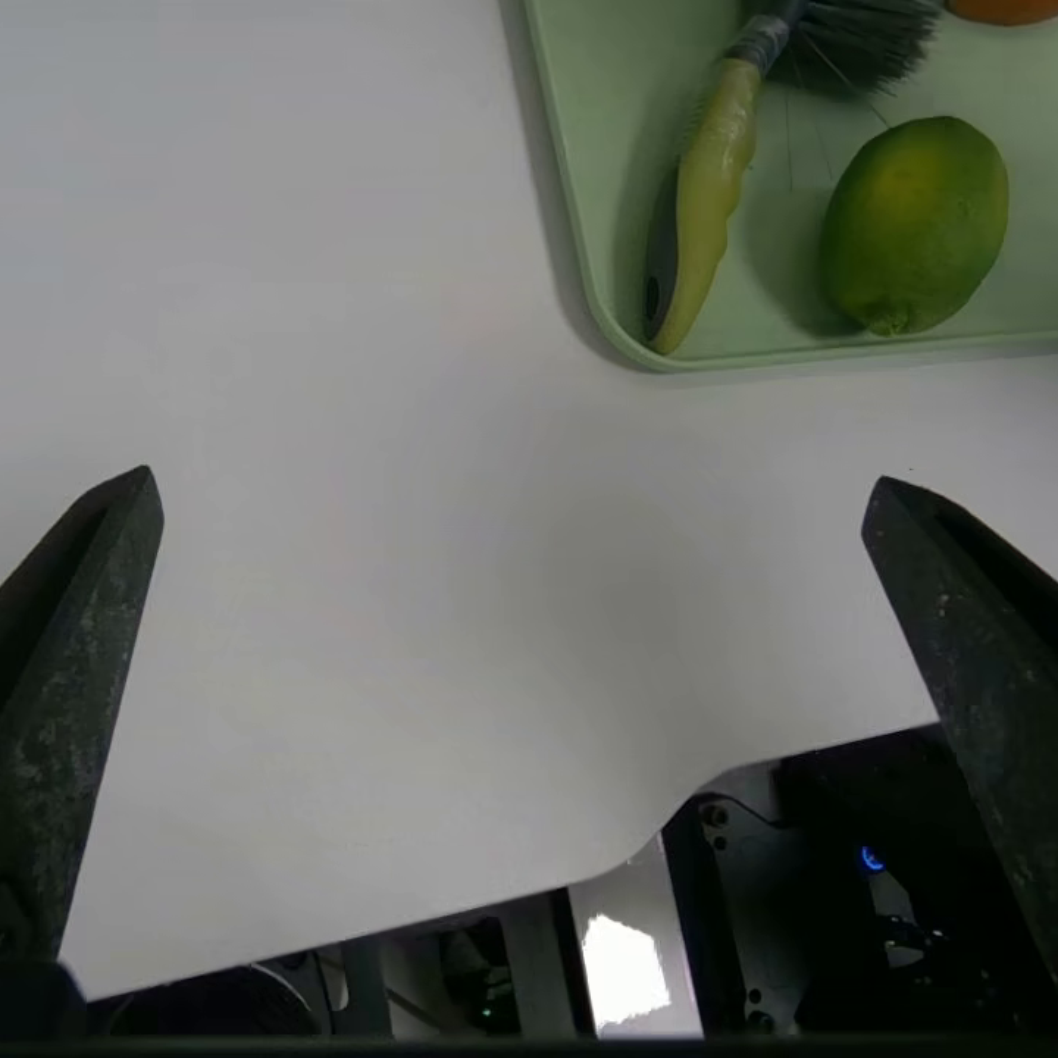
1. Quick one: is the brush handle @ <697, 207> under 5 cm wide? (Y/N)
Y.
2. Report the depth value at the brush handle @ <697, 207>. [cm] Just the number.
33.8
